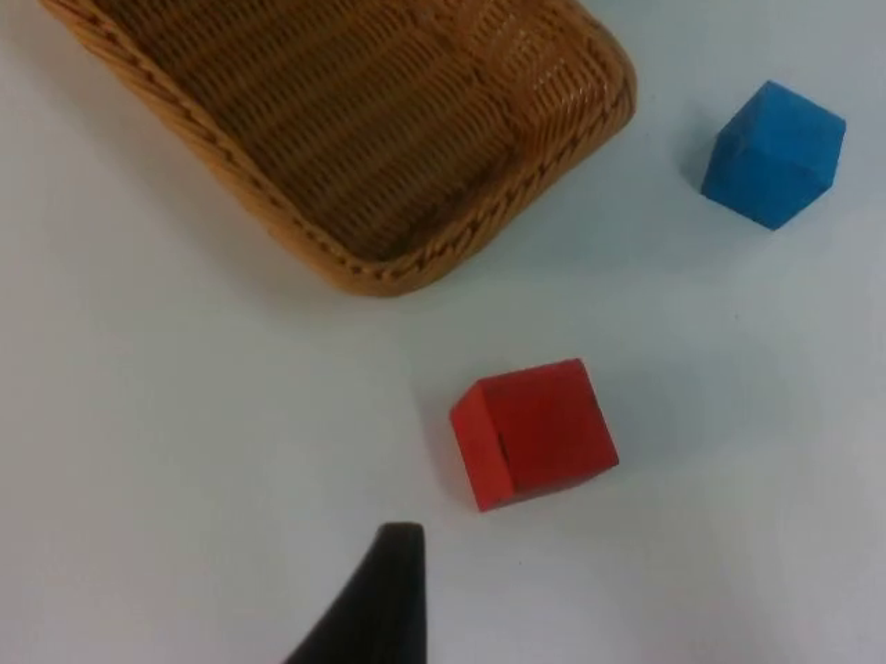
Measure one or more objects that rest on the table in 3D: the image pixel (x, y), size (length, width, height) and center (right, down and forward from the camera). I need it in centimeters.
1. red cube: [530, 432], [4.9, 4.9, 5.2], [3.5, 4.7, 36.3] cm
2. blue cube: [780, 154], [5.4, 4.9, 4.9], [17.5, -9.3, 46.4] cm

